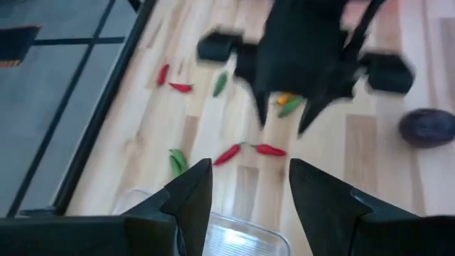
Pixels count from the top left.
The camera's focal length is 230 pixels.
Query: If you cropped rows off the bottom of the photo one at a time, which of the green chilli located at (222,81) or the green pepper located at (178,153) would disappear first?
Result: The green pepper
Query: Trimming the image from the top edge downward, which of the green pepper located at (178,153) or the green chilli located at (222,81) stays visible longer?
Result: The green pepper
